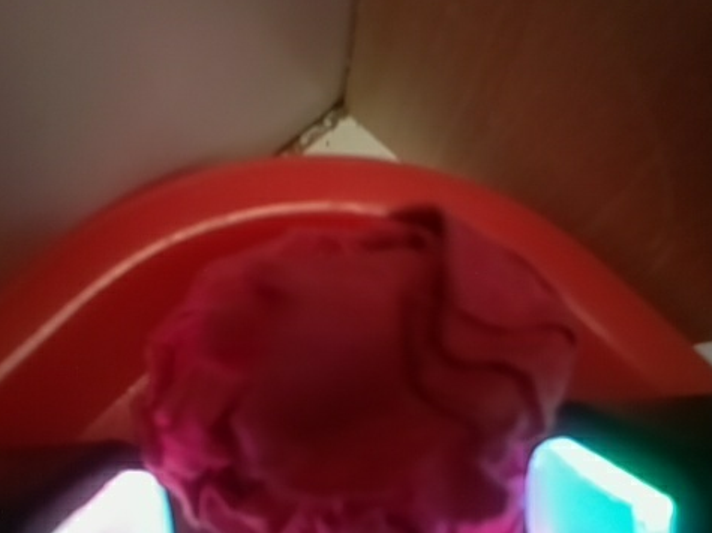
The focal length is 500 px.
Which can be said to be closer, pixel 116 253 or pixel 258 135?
pixel 116 253

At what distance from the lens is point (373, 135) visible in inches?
4.02

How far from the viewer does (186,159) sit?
81mm

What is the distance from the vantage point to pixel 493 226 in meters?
0.074

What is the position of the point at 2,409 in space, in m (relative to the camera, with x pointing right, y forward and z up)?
(-0.049, 0.064, -0.019)

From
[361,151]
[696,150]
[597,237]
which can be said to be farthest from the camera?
[361,151]

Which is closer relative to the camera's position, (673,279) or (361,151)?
(673,279)

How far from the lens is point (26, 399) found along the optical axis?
0.066 m

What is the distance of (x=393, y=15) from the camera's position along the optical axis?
7.6cm

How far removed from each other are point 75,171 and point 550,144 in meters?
0.065

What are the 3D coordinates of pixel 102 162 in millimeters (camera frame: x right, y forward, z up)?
(-35, 68, 15)

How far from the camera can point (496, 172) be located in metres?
0.082

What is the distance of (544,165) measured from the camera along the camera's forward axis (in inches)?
2.89

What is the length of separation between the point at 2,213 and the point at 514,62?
6.9 cm

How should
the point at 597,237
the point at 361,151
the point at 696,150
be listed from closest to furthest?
the point at 696,150, the point at 597,237, the point at 361,151

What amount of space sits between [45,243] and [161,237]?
0.67 inches

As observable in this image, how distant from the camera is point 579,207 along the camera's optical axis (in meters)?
0.074

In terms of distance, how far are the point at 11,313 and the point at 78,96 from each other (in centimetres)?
3.1

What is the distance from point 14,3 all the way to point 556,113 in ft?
0.207

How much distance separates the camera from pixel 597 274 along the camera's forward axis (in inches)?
2.81

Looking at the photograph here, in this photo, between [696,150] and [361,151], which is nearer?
[696,150]

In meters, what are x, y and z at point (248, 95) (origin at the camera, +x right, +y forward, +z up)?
(-0.017, 0.081, 0.028)
